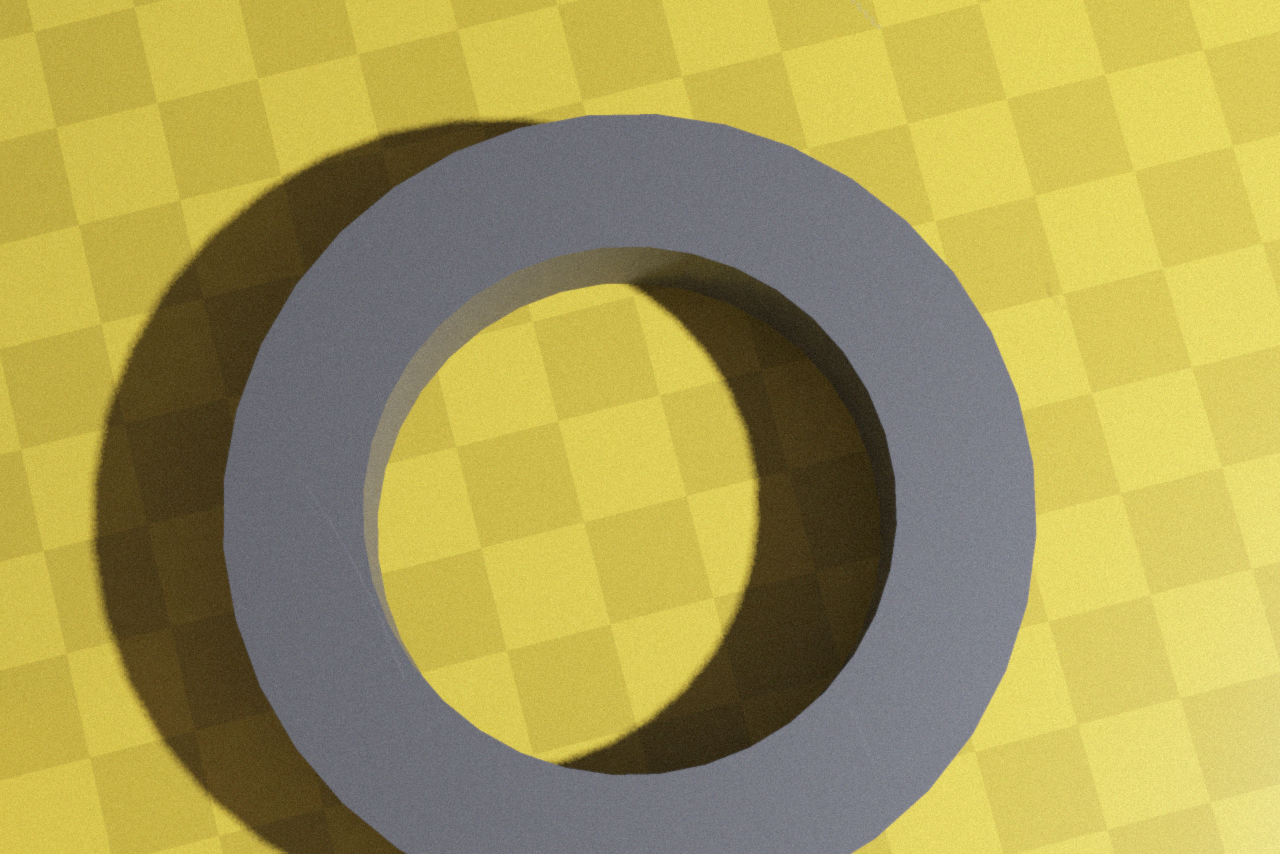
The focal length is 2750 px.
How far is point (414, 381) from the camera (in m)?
0.407
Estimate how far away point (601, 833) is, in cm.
38.3
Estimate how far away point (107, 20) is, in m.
0.427
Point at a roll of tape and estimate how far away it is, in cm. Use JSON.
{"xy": [711, 243], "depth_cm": 39.7}
